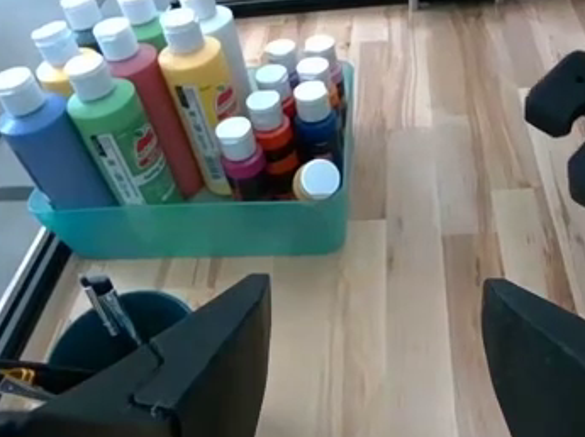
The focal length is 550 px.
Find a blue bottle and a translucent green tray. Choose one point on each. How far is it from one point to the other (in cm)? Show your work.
Blue bottle: at (34, 126), depth ≈ 37.6 cm
Translucent green tray: at (212, 226), depth ≈ 42.2 cm
Gap across the image ≈ 13.3 cm
Depth gap = 42.2 − 37.6 = 4.6 cm
Straight-line distance = √(gap across the image² + depth gap²) = √(13.3² + 4.6²) = 14.1 cm
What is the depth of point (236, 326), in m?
0.08
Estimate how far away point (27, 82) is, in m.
0.37
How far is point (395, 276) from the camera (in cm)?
41.9
